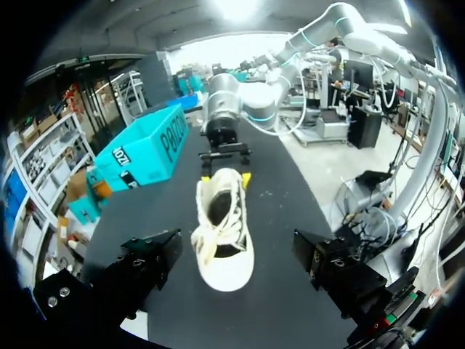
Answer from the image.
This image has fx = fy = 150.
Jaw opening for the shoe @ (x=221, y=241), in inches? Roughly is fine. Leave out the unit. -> 4
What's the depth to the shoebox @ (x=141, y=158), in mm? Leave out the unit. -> 393
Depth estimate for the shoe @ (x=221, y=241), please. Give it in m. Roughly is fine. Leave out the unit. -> 0.21
